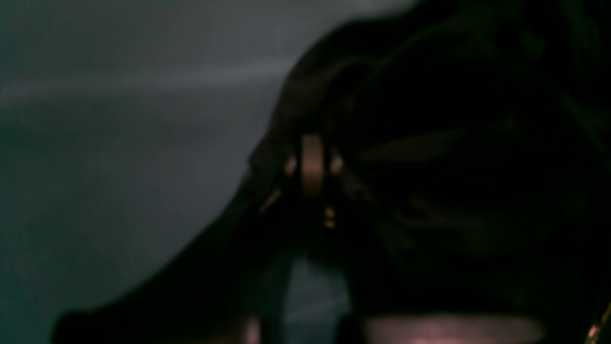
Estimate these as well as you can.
Q: Give me the depth of pixel (x=213, y=208). In cm, please. Tell me briefly.
A: About 12.7 centimetres.
Q: Give me the depth of pixel (x=331, y=30). In cm, please. Tell me briefly.
A: About 13.8 centimetres.
Q: Give me the depth of pixel (x=144, y=95). In cm, please. Tell me briefly.
A: About 11.8 centimetres.
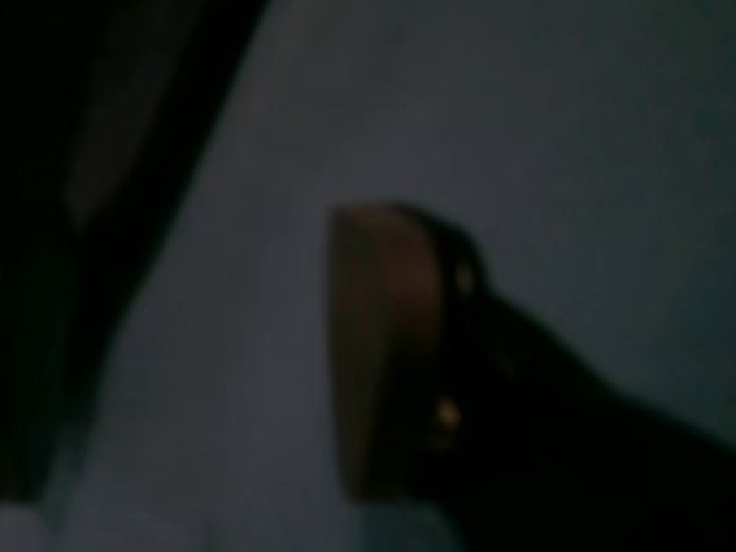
Q: Give me the depth of pixel (x=645, y=240). In cm, please. Tell me briefly.
A: About 11.9 centimetres.
Q: Give me the depth of pixel (x=95, y=396). In cm, please. Tell me briefly.
A: About 17.4 centimetres.
Q: Give me the depth of pixel (x=425, y=95). In cm, please. Tell me briefly.
A: About 12.7 centimetres.
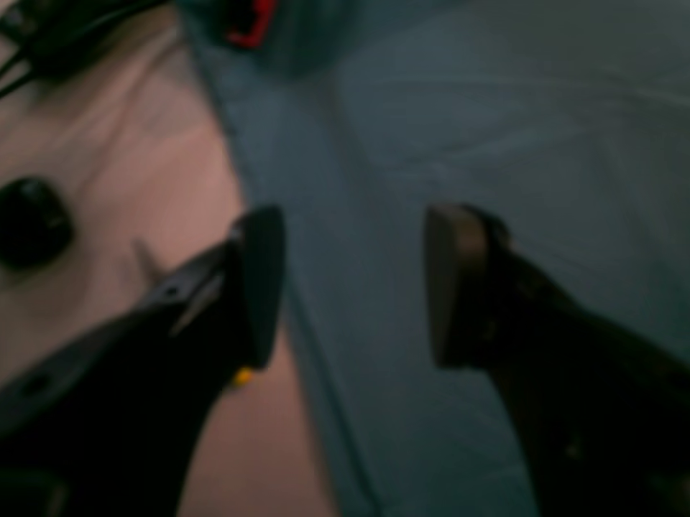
Q: Give me the depth of pixel (x=651, y=301). In cm, please. Tell me briefly.
A: About 28.7 centimetres.
Q: Give me the depth of pixel (x=390, y=272). In cm, please. Tell me briefly.
A: About 33.5 centimetres.
Q: Give me the depth of pixel (x=454, y=177). In cm, please. Tell me briefly.
A: About 33.7 centimetres.
